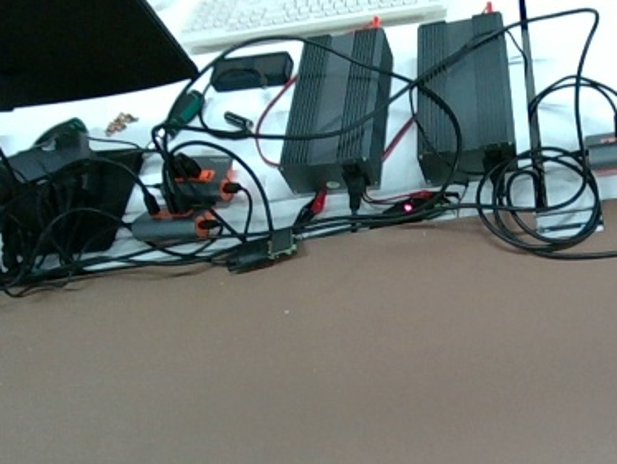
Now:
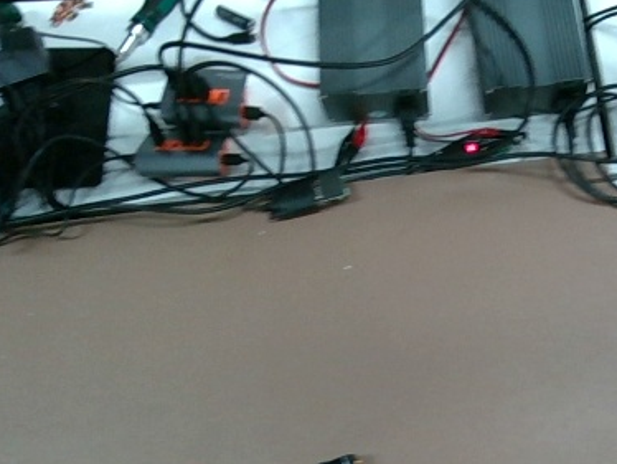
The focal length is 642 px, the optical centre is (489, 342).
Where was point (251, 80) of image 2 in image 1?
[236, 164]
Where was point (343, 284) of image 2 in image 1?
[280, 326]
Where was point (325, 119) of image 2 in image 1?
[293, 193]
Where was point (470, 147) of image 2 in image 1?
[408, 207]
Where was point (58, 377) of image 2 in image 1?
[35, 400]
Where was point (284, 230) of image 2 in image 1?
[240, 281]
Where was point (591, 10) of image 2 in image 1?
[535, 93]
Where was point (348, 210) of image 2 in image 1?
[297, 264]
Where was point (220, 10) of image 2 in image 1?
[227, 115]
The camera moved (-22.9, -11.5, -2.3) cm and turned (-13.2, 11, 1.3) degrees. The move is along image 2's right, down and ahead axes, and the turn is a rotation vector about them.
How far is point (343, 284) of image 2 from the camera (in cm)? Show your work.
Match in image 1: (280, 326)
Lens distortion: small
Corrected for the turn = (280, 326) rotated by (13.2, -11, -1.3) degrees = (120, 173)
Parallax in x = 120 - 343 = -223 px
Pixels from centre = 120 - 489 = -369 px
Depth = (focal length × move right - pixels from centre × move ahead) / parallax = (642 × (-22.9) - (-369) × (-2.3)) / (-223) = (-14701.8 - 848.7) / (-223) = -15550.5 / (-223) = 69.7 cm
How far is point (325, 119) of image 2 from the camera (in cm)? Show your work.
Match in image 1: (293, 193)
Lens distortion: small
Corrected for the turn = (293, 193) rotated by (13.2, -11, -1.3) degrees = (116, 10)
Parallax in x = 116 - 325 = -209 px
Pixels from centre = 116 - 489 = -373 px
Depth = (focal length × move right - pixels from centre × move ahead) / parallax = (642 × (-22.9) - (-373) × (-2.3)) / (-209) = (-14701.8 - 857.9) / (-209) = -15559.7 / (-209) = 74.4 cm
